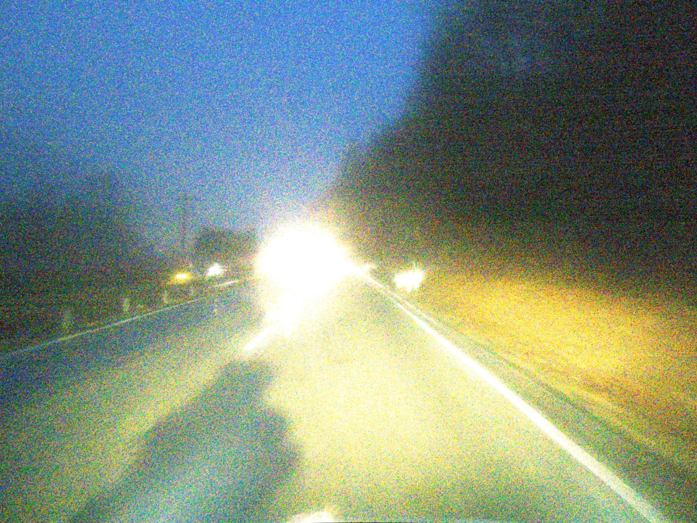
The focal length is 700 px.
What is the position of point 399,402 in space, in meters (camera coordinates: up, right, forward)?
(-1.46, 0.55, 7.60)

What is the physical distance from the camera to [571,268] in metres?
15.6

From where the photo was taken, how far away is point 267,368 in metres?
9.98

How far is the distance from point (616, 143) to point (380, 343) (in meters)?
8.72

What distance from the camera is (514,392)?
828cm

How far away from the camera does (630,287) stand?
38.1 feet

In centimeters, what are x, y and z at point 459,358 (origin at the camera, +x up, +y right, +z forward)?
(-147, 178, 1119)

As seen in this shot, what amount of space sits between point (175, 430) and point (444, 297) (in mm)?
18325

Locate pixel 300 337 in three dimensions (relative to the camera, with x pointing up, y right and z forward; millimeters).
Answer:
(-1388, -924, 13623)

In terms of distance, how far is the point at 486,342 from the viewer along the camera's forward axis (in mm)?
12208

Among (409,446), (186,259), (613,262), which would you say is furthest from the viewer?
(186,259)

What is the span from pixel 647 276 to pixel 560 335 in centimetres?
168

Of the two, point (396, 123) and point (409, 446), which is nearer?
point (409, 446)

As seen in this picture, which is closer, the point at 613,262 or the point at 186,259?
the point at 613,262

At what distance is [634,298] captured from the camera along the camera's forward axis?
36.0ft

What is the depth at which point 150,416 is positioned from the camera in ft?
22.7

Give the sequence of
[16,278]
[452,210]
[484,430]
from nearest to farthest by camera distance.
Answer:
[484,430]
[452,210]
[16,278]

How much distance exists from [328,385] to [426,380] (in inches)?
50.5

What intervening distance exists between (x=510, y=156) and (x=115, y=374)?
22275 millimetres

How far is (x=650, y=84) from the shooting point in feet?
55.4

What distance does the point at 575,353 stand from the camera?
1018 centimetres

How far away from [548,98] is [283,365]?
566 inches

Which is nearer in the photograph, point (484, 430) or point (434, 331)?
point (484, 430)
